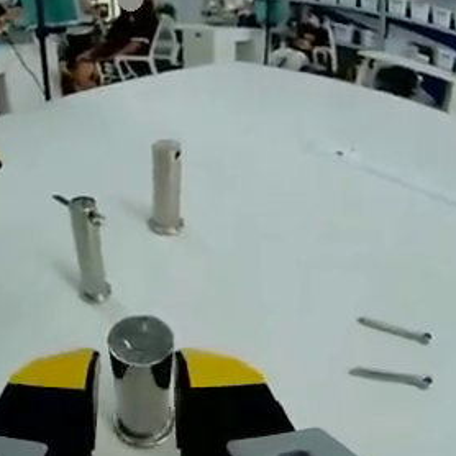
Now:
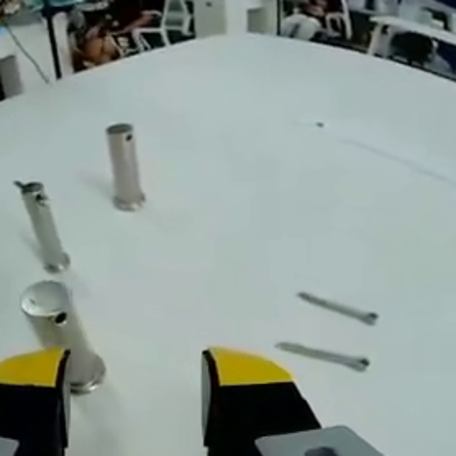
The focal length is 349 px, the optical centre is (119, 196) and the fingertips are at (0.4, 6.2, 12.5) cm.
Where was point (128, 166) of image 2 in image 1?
[171, 187]
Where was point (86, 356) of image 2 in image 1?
[158, 410]
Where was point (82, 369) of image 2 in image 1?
[153, 423]
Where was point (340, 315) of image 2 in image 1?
[396, 337]
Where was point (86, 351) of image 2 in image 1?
[158, 404]
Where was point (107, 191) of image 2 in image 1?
[143, 213]
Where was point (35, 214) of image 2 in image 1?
[82, 234]
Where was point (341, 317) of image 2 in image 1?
[397, 339]
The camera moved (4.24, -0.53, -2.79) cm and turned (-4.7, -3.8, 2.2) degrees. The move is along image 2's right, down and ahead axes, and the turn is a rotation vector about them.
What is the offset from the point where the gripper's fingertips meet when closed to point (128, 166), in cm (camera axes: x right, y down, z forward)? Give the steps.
Match in image 1: (171, 187)
Lens distortion: small
Without the rotation = (171, 187) rotated by (4.7, 3.8, -2.2) degrees = (194, 155)
Parallax in x = 194 - 128 = 66 px
Pixels from centre = 194 - 119 = 75 px
Depth = (focal length * move right - pixels from centre * move ahead) / parallax = (349 * 4.24 - 75 * (-2.79)) / 66 = (1479.76 - (-209.25)) / 66 = 1689.01 / 66 = 25.6 cm
Right of the camera = (x - centre x) * depth / focal length = (128 - 119) * 25.6 / 349 = 0.7 cm
Down from the camera = (y - centre y) * depth / focal length = (166 - 196) * 25.6 / 349 = -2.2 cm
Offset = (right, down, depth) - fingertips = (0.7, -2.2, 25.6) - (0.4, 6.2, 12.5) = (0.3, -8.4, 13.1) cm
Between the fingers? no
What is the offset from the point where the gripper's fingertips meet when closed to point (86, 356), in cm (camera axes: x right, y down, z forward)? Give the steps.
Match in image 1: (158, 410)
Lens distortion: too large to triangulate
Depth by eye ≈ 14.0 cm
Right of the camera ≈ -1.4 cm
Down from the camera ≈ 7.0 cm
Offset = (right, down, depth) - fingertips = (-1.4, 7.0, 14.0) - (0.4, 6.2, 12.5) = (-1.8, 0.8, 1.5) cm
Between the fingers? maybe
